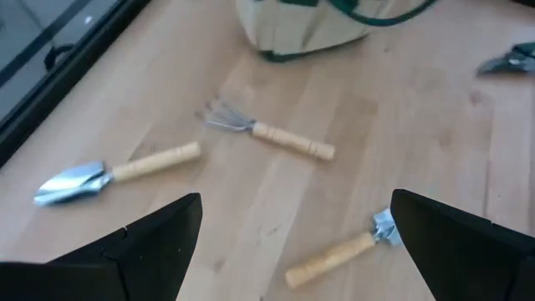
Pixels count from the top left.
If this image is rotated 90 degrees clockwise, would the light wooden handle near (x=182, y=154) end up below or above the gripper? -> Above.
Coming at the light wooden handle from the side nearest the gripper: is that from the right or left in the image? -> Right.
